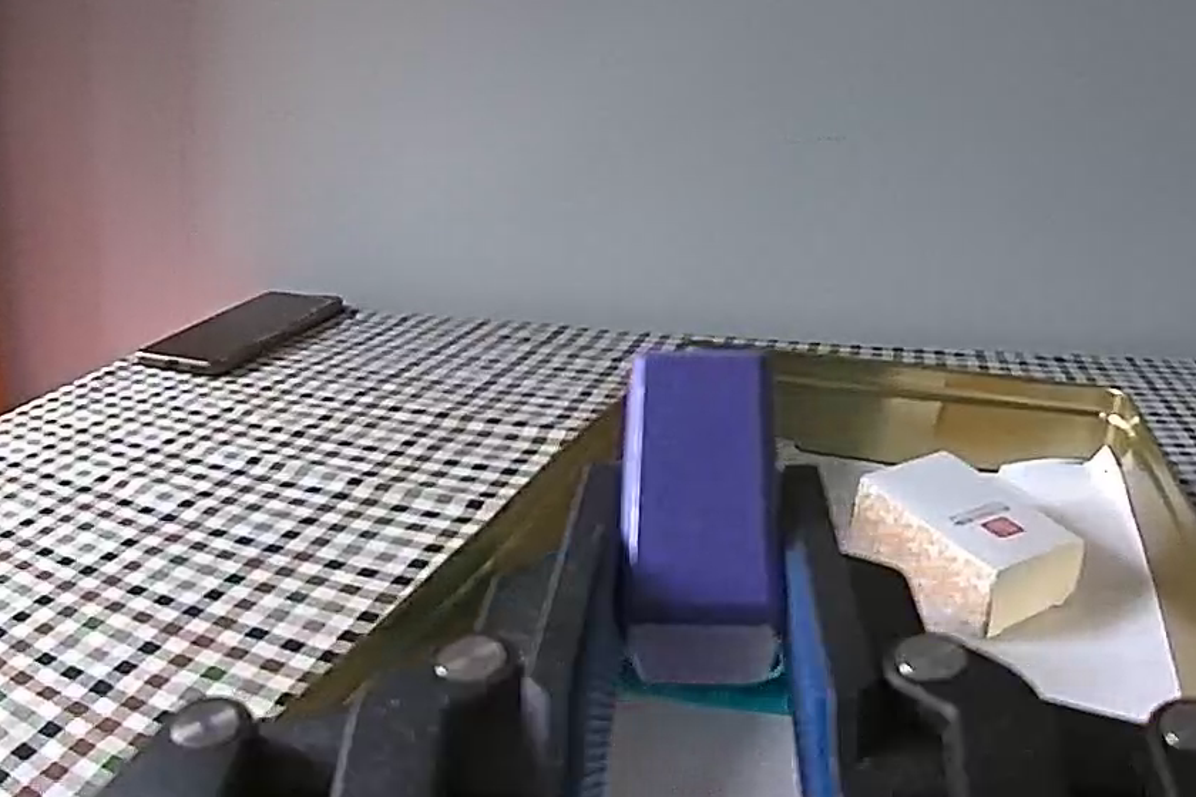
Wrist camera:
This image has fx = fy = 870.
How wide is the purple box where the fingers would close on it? Approximately 1.9 cm.
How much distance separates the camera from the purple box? Approximately 10.4 cm.
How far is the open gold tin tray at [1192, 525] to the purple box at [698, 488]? Approximately 19.1 cm.
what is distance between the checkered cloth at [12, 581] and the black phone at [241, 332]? Approximately 29.3 cm.
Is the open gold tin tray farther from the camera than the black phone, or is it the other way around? The black phone.
